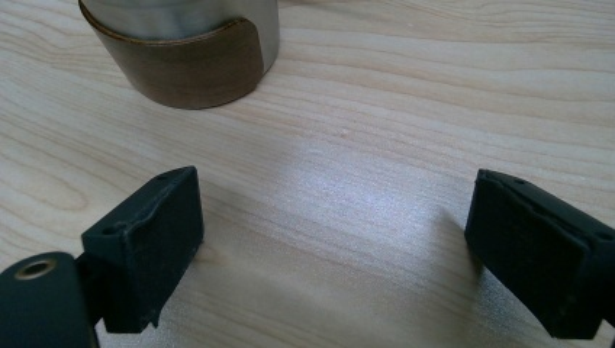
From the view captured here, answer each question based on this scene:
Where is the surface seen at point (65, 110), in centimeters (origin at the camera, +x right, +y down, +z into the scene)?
(-9.4, -2.5, 12.2)

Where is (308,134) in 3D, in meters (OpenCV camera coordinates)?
(0.000, -0.015, 0.117)

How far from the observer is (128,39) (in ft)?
0.311

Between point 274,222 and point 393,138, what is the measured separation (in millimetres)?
53

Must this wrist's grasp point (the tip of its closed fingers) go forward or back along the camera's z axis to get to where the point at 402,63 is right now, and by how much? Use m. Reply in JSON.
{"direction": "forward", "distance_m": 0.020}

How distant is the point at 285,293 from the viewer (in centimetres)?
9.2

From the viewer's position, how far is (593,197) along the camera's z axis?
0.105 meters

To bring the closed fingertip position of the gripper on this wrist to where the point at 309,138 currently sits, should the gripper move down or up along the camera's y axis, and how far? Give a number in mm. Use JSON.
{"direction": "up", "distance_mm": 19}

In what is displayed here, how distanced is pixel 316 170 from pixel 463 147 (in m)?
0.054

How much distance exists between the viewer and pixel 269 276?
3.71 inches

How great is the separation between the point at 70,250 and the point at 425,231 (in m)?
0.112

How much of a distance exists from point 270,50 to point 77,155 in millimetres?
81

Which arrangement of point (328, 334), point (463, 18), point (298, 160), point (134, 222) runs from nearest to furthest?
1. point (134, 222)
2. point (328, 334)
3. point (298, 160)
4. point (463, 18)

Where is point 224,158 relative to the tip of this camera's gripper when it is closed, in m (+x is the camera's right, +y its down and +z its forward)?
(-0.038, -0.012, 0.000)

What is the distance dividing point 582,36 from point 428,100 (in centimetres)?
8.3

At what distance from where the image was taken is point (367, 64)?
5.22 inches

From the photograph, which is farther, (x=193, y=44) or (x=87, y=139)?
(x=87, y=139)

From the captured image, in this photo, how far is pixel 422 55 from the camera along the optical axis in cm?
13.5

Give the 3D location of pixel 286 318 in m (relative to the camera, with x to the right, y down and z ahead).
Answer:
(-0.006, 0.041, 0.089)

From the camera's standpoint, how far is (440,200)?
0.105 metres

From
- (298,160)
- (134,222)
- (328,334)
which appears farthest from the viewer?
(298,160)

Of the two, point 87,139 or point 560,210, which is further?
point 87,139

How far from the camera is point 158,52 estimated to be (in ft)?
0.317

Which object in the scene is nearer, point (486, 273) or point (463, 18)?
point (486, 273)

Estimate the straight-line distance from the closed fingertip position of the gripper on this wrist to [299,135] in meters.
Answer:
0.024

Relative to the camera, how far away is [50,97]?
125 mm
